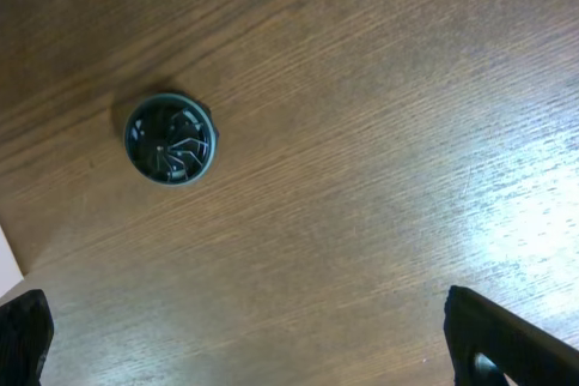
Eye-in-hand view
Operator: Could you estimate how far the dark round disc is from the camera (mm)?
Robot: 216 millimeters.
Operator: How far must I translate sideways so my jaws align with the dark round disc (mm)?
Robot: Left by 38 millimeters.
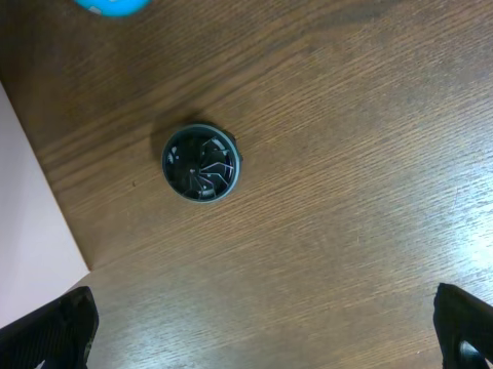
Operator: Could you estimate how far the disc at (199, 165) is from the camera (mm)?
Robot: 218 millimeters.
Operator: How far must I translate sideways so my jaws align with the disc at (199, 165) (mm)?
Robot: Left by 37 millimeters.
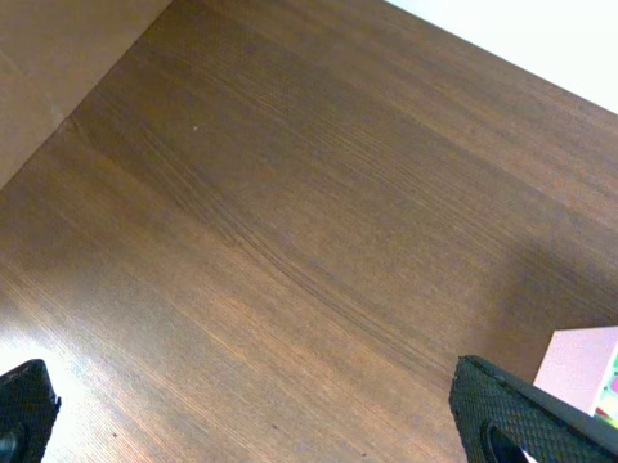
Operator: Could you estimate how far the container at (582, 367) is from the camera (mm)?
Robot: 387 millimeters.
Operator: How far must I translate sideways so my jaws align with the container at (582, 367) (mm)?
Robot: Right by 303 millimeters.
